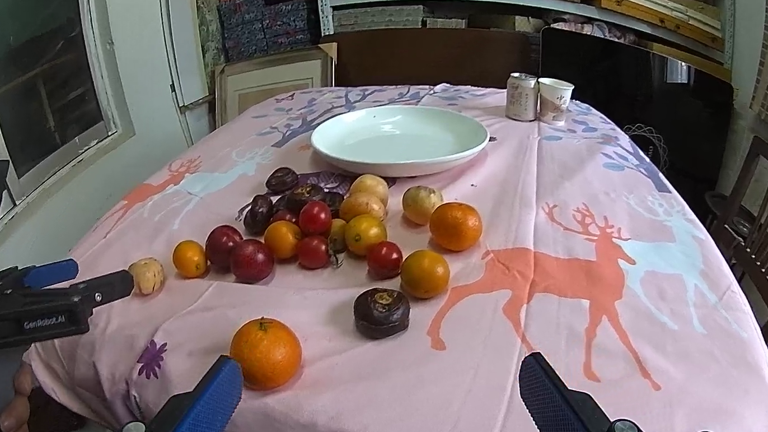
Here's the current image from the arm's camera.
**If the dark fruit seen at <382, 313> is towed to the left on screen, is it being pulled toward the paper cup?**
no

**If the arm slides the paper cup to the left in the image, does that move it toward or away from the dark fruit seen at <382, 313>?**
toward

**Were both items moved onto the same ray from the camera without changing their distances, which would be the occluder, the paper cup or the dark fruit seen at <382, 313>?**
the dark fruit

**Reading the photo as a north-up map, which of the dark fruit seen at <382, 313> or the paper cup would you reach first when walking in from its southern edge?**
the dark fruit

